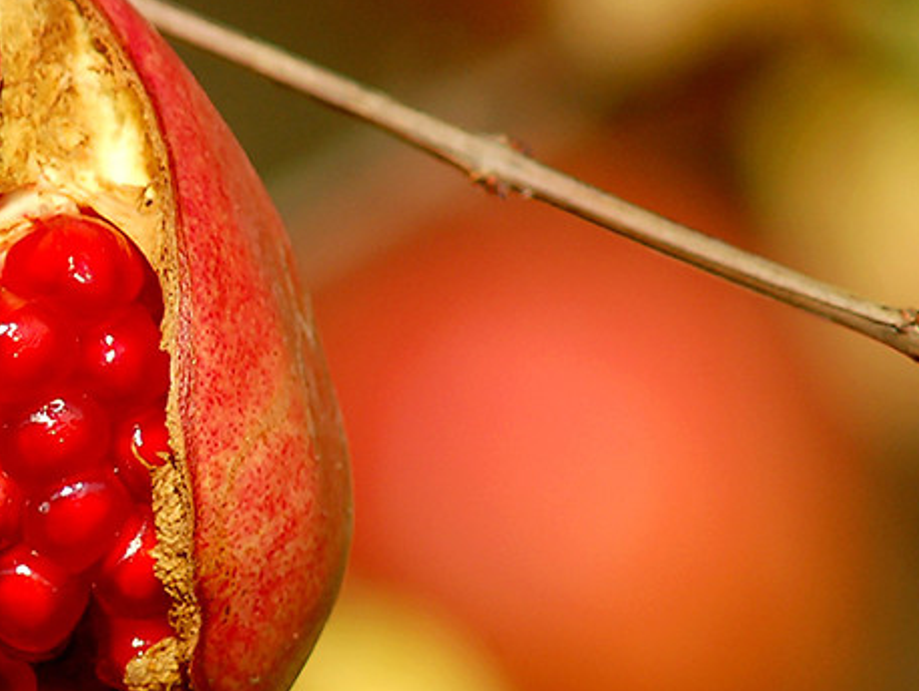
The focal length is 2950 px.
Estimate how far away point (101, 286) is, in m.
0.218
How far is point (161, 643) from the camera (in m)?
0.222
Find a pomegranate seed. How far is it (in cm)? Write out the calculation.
Position in the image: (77, 264)
Endpoints: (5, 258), (147, 274)
Size in the image = √((147 - 5)² + (274 - 258)²) = 143 px
Actual size ≈ 1.1 cm
Depth = focal length · actual size / size in the image = 2950 · 1.1 / 143 = 22.7 cm
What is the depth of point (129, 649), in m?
0.224
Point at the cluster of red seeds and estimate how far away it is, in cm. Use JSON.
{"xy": [9, 547], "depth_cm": 22.1}
